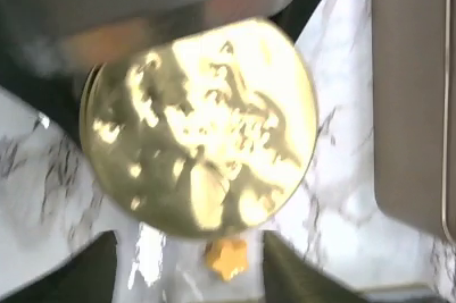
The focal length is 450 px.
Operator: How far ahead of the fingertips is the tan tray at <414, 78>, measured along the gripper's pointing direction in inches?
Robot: 3.5 inches
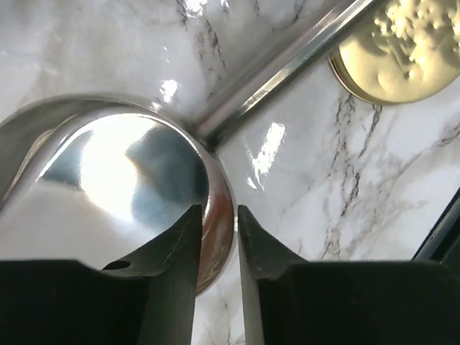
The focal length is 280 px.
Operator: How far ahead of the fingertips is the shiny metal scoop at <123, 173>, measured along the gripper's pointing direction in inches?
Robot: 0.9 inches
